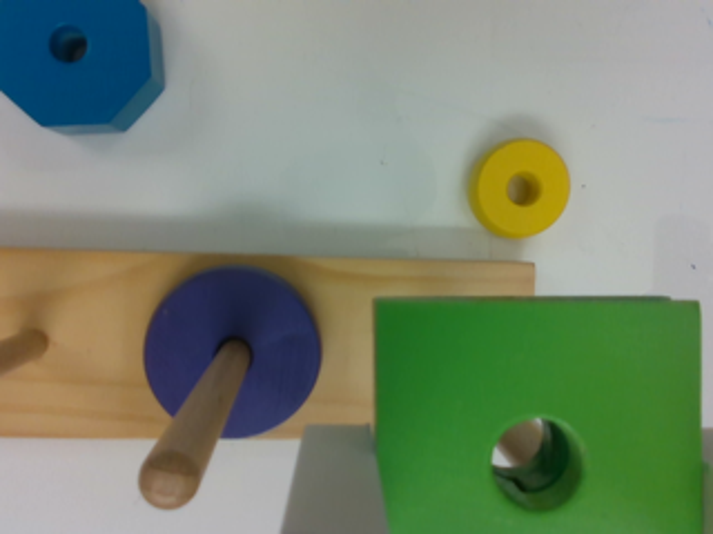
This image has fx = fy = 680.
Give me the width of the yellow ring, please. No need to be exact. 2 inches
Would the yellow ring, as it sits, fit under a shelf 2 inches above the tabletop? yes
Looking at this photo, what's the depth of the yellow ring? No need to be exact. 13 inches
